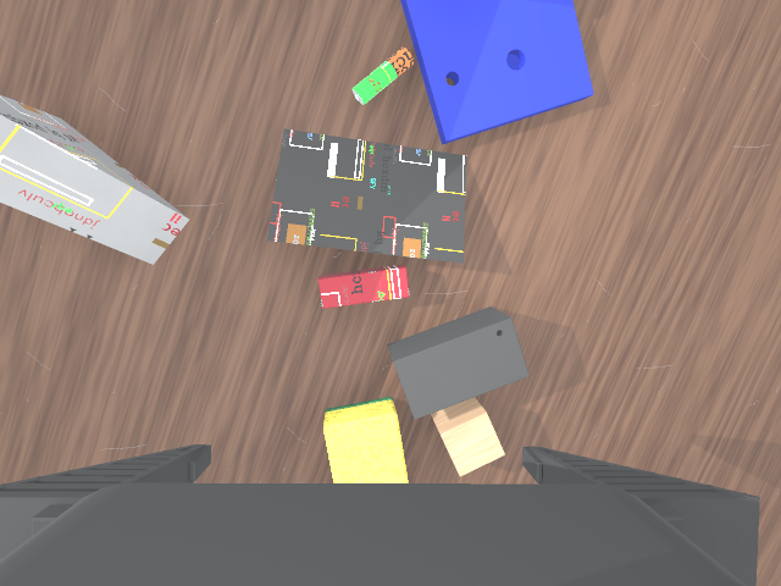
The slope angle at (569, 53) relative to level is 0°.
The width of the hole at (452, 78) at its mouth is 10 mm.
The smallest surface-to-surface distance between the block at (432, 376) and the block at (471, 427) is 19 mm.
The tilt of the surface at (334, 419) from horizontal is 88°.
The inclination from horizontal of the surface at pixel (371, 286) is 0°.
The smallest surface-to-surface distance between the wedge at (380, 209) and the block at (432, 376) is 49 mm.
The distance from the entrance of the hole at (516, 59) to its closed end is 9 mm.
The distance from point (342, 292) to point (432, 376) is 94 mm.
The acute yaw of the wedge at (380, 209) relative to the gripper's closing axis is 5°.
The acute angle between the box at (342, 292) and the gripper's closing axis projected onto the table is 8°.
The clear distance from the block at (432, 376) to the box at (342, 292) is 37 mm.
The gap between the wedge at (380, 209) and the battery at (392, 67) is 26 mm.
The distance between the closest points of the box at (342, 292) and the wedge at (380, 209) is 8 mm.
